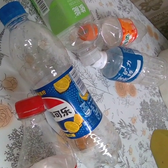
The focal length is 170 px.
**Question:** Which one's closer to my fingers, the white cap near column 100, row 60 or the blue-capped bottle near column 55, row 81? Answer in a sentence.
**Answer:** It's the blue-capped bottle.

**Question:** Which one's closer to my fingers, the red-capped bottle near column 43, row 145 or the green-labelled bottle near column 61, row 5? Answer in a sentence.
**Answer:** It's the red-capped bottle.

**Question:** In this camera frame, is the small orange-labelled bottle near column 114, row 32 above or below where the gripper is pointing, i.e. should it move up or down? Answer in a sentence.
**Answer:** The answer is up.

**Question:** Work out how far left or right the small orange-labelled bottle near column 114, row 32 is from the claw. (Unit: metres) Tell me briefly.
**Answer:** Maybe 0.086 m to the right.

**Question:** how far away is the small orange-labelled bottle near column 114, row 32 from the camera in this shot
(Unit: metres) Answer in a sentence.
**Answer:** I'd say 0.294 m.

